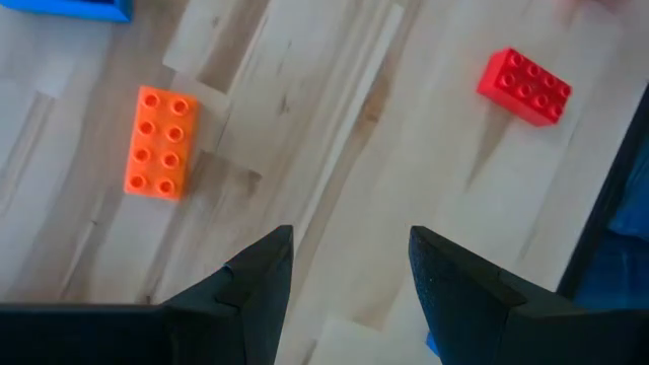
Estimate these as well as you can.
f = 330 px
How far does the TCP still need to travel forward to reach the level of the orange block at (160, 140) in m? 0.095
On which side, left or right, of the fingers is the orange block at (160, 140)? left
Compute the up-down displacement of the orange block at (160, 140) from the gripper's pointing axis in the gripper's own frame. Report lengths in m. Count down as positive. -0.014
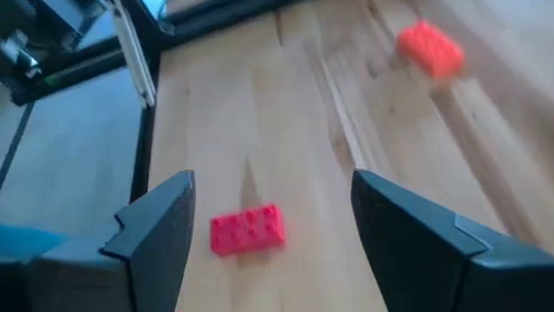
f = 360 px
How far does the TCP still need to travel forward to reach the level of the red brick at (246, 229) in m? 0.161
Compute the up-down displacement of the red brick at (246, 229) from the gripper's pointing axis in the gripper's own frame. Report lengths in m. Use signs: + is down. 0.139
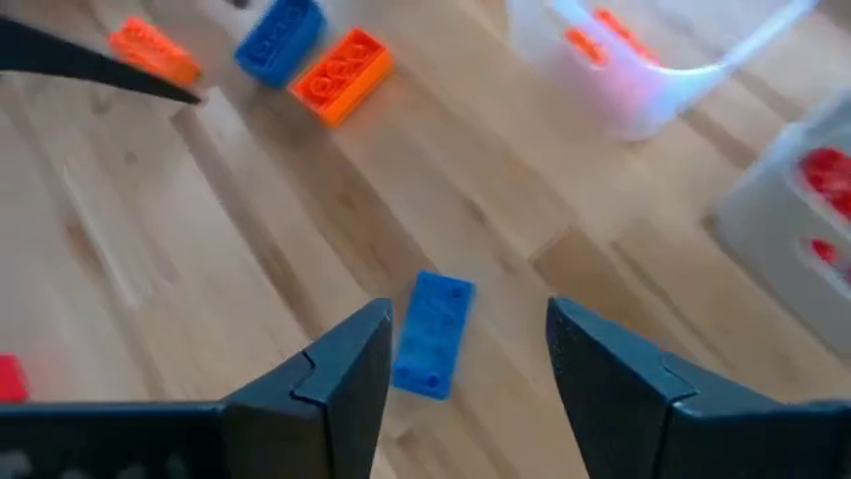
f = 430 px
How far does the TCP still need to travel forward to reach the level of the small blue studded plastic brick at (435, 331) in m? 0.104
Compute the up-down displacement of the small blue studded plastic brick at (435, 331) from the gripper's pointing axis in the gripper's own frame. Report lengths in m. Positive means down. 0.072
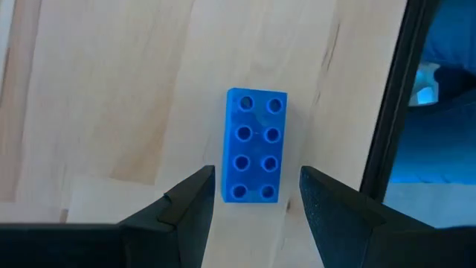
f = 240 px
How far does the TCP still need to travel forward to reach the level of the blue brick at (255, 145) in m? 0.027
Compute the up-down displacement of the dark frame rail at (390, 112) from the gripper's pointing axis in the gripper's own frame. Report lengths in m. Count down as positive. -0.013
